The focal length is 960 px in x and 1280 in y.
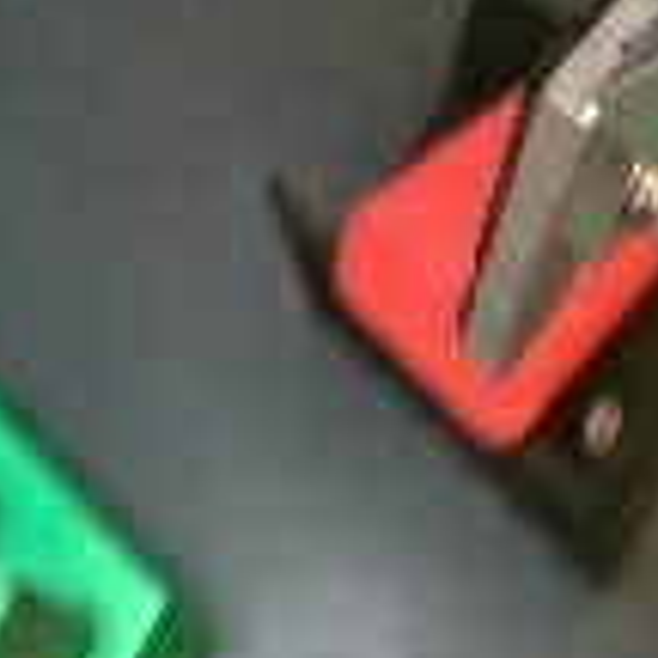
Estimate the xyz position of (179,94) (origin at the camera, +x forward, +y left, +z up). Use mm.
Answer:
(388, 62, 73)

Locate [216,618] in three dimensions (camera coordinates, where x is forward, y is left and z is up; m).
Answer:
(0.327, 0.039, -0.074)

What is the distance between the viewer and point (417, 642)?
1.032 feet

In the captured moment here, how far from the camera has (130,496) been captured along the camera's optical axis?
345 millimetres

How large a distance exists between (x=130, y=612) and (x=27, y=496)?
0.046 m

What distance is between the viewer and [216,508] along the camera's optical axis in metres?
0.338

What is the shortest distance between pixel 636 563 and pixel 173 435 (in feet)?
0.518

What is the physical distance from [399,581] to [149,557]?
8.8cm

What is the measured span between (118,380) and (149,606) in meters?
0.094

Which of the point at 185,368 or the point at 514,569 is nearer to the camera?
the point at 514,569

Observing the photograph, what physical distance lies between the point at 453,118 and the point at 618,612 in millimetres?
138

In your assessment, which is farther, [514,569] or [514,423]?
[514,569]

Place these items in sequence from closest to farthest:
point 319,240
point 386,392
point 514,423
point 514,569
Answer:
point 514,423
point 319,240
point 514,569
point 386,392

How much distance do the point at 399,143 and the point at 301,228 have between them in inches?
3.54

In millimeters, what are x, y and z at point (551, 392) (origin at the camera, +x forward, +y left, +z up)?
(257, -57, -12)

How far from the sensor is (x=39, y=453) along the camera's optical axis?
1.163 feet

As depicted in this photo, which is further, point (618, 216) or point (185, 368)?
point (185, 368)

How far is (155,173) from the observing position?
1.247 feet

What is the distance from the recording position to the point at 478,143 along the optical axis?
0.969 ft

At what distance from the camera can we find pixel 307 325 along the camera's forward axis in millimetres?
351

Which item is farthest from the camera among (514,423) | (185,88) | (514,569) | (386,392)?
(185,88)

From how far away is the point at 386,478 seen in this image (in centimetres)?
33.1

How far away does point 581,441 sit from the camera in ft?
1.031
